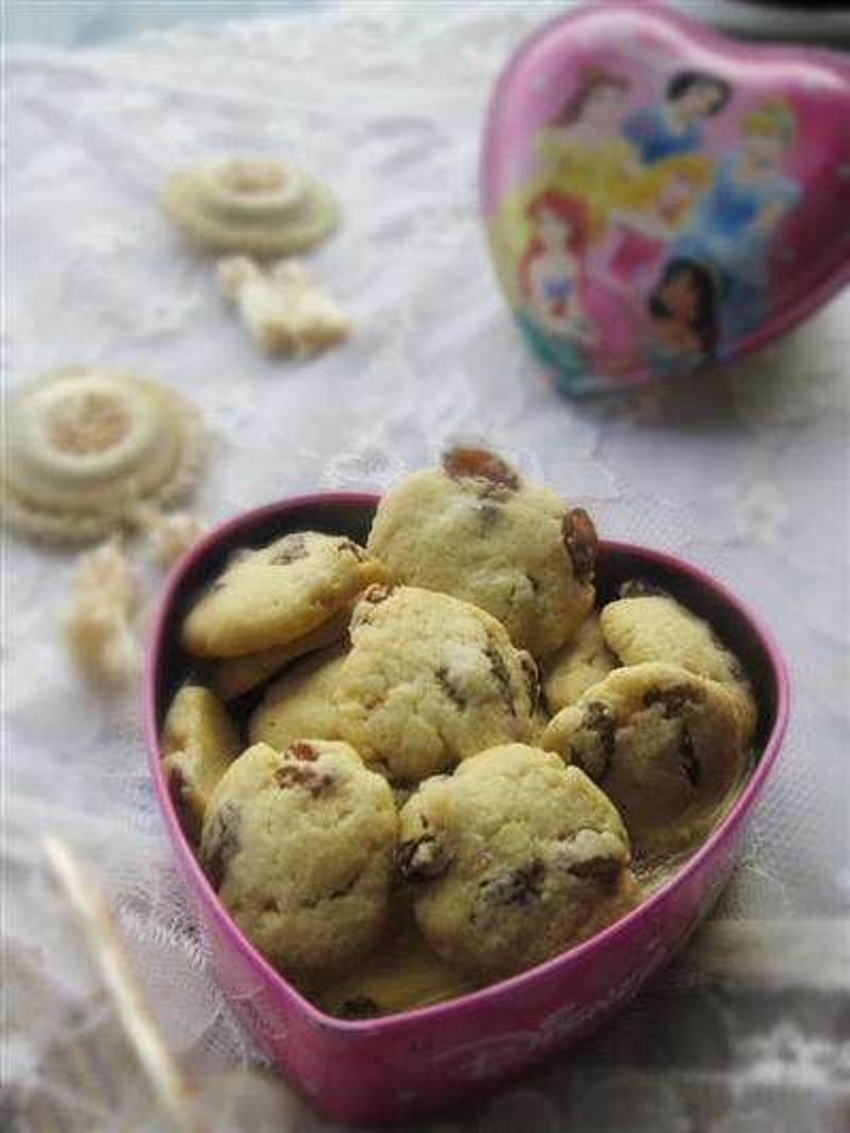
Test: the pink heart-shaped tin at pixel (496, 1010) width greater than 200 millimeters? Nope.
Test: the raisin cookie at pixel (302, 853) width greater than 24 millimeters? Yep.
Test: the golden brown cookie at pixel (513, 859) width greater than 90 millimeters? Nope.
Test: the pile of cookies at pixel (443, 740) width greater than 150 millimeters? Nope.
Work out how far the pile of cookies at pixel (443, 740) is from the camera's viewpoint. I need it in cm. About 42.9 centimeters.
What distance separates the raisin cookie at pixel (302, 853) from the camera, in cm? About 41.3 centimeters.
